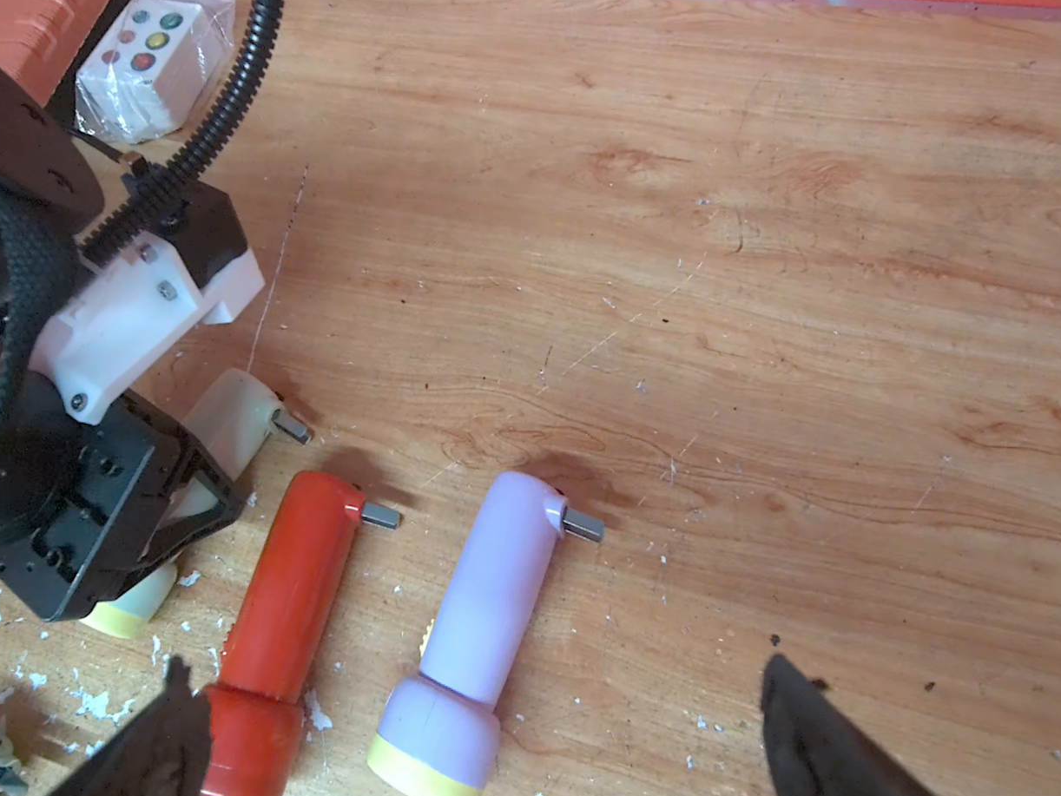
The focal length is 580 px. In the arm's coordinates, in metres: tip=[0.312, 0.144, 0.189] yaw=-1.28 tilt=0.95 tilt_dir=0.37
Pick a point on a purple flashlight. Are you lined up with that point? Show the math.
Purple flashlight: at (489, 592)
Spot straight below the gripper: (528, 708)
Error right in the picture ≈ -0.013 m
Error up in the picture ≈ 0.039 m
Picture right, in the arm's axes = (cos(yaw), sin(yaw)) = (cos(-1.28), sin(-1.28)) = (0.287, -0.958)
Picture up, in the arm's axes = (-sin(yaw), cos(yaw)) = (0.958, 0.287)
Move = error right × picture right + error up × picture up = -0.013 × (0.287, -0.958) + 0.039 × (0.958, 0.287) = (0.034, 0.024) m
New position = tip + move = (0.312, 0.144) + (0.034, 0.024) = (0.346, 0.168) m
Distance to move = √(0.034² + 0.024²) = 0.042 m
Lined up (within 0.02 m)? 0.042 ≥ 0.02, so no
